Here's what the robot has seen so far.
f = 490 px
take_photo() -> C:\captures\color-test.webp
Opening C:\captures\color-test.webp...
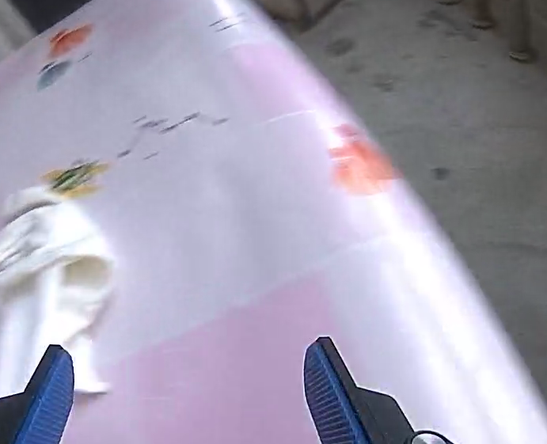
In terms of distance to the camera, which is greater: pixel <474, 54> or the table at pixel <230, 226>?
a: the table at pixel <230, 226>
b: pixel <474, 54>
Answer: b: pixel <474, 54>
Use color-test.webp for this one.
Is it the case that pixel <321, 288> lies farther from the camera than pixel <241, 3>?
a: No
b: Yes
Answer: a: No
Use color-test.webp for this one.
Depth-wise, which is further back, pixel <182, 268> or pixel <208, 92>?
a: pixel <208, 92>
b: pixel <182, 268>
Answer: a: pixel <208, 92>
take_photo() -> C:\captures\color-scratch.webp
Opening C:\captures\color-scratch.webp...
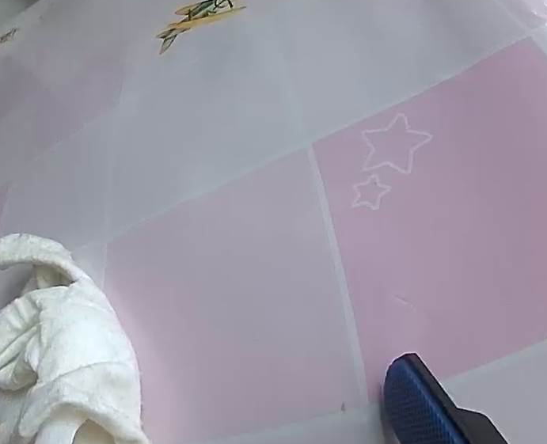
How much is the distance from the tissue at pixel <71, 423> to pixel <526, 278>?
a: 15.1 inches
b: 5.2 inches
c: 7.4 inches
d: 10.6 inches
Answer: b: 5.2 inches
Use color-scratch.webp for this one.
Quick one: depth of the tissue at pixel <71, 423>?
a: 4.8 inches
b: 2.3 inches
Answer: a: 4.8 inches
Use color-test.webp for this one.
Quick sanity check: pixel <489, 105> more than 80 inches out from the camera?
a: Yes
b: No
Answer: b: No
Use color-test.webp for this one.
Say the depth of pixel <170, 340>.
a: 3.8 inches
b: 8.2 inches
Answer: b: 8.2 inches
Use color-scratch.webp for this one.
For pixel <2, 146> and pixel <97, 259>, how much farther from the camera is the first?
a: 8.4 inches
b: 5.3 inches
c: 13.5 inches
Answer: b: 5.3 inches
